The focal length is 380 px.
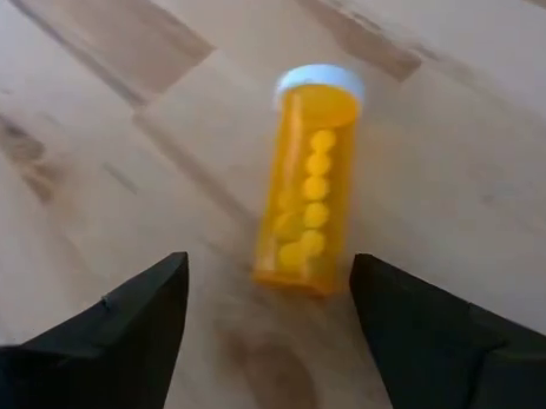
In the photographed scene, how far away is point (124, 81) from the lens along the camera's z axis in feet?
0.484

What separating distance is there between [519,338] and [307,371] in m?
0.056

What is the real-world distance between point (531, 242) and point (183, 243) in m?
0.102

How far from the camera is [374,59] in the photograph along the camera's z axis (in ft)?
0.458

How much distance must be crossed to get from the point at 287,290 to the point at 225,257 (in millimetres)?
22

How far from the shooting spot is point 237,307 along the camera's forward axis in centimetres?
11.3

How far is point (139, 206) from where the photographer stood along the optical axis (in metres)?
0.128

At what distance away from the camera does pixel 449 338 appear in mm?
68

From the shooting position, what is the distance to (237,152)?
0.131 m

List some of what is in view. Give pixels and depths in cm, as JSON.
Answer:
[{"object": "orange bottle", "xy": [313, 178], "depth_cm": 10.9}]

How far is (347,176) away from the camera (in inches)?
4.55

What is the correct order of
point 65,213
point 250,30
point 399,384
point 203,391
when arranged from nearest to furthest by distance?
point 399,384 < point 203,391 < point 65,213 < point 250,30

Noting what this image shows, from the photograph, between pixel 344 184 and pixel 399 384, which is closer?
pixel 399 384

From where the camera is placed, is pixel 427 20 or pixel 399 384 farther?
pixel 427 20

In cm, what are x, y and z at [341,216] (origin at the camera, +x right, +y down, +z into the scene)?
(1.9, 0.3, 11.2)

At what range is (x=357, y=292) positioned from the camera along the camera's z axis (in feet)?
0.344

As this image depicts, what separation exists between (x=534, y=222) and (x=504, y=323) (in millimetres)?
58

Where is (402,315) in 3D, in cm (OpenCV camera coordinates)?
(2.7, 2.3, 8.3)
